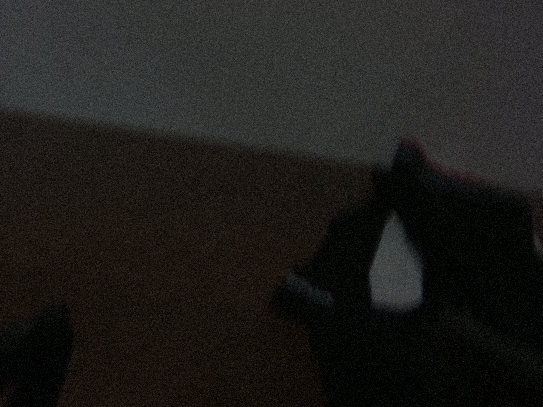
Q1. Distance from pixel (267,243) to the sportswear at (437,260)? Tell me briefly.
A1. Best guess: 16.8 cm.

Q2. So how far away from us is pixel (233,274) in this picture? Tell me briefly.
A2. Roughly 35.3 cm from the viewpoint.

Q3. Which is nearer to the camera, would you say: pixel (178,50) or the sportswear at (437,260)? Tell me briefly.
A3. the sportswear at (437,260)

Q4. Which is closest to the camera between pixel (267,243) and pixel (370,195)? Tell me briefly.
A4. Pixel (267,243) is in front.

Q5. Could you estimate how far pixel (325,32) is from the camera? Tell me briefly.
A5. Around 52.4 cm.

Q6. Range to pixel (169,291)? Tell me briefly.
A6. Roughly 32.3 cm.

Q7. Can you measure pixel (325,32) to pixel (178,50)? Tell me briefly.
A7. The distance is about 22.2 cm.

